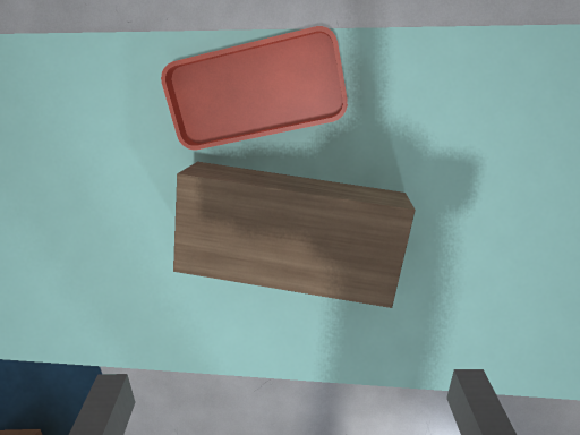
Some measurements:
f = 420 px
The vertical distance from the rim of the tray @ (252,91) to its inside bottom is 10 mm.
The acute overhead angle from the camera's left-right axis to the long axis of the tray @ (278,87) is 12 degrees.
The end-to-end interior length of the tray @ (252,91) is 97 mm.
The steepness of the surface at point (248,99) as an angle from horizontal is 0 degrees.
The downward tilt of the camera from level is 71 degrees.
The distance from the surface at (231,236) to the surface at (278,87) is 90 mm.
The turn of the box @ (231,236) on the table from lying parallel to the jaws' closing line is 8 degrees.
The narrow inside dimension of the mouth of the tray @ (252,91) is 46 mm.
